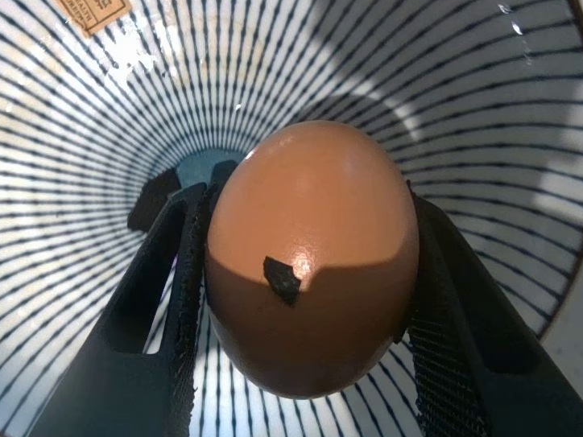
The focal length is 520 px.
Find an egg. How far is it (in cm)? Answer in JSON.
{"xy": [314, 240], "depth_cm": 8.5}
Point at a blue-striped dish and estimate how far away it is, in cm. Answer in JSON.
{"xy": [3, 123], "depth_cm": 13.7}
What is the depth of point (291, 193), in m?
0.087
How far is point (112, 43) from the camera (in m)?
0.132
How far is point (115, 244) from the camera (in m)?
0.154
